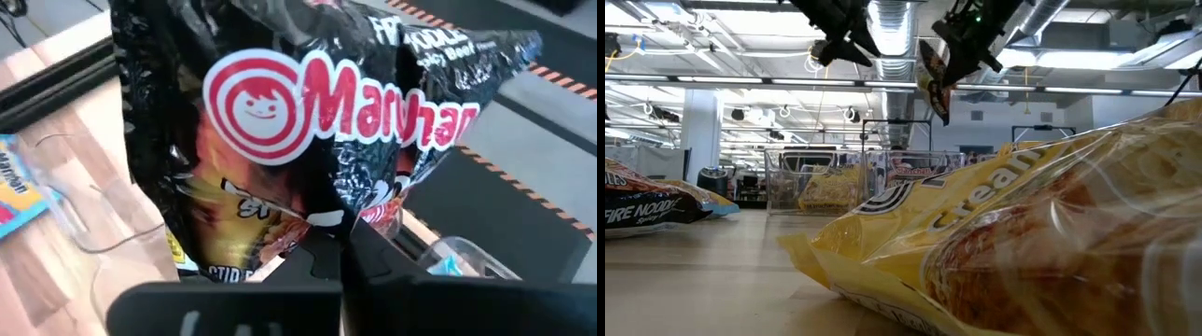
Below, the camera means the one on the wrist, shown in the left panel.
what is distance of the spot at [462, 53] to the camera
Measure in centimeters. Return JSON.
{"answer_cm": 9.3}
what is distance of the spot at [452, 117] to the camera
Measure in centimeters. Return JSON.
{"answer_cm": 9.2}
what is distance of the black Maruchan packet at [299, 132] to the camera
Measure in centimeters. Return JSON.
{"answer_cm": 7.7}
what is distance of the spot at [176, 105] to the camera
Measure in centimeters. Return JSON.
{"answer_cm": 8.3}
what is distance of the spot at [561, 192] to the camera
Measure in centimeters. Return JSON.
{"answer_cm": 127.4}
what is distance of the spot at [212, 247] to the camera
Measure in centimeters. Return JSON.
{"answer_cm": 11.2}
